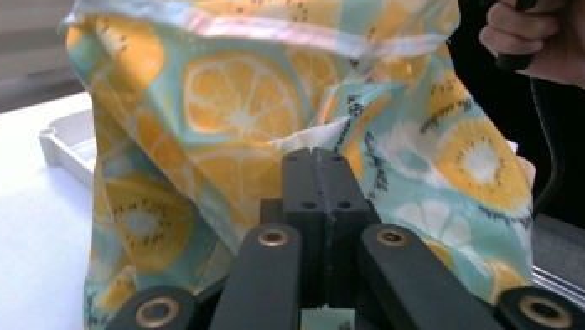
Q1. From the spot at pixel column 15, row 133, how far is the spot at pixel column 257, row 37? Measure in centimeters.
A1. About 39.4 centimeters.

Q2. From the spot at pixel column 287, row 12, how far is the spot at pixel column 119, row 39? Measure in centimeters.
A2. About 6.2 centimeters.

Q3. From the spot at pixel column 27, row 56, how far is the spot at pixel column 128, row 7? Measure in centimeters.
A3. About 161.6 centimeters.

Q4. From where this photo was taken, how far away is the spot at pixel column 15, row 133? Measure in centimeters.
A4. About 39.3 centimeters.

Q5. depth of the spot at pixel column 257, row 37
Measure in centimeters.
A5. About 13.6 centimeters.

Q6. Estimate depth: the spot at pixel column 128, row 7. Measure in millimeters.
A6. About 127 millimeters.

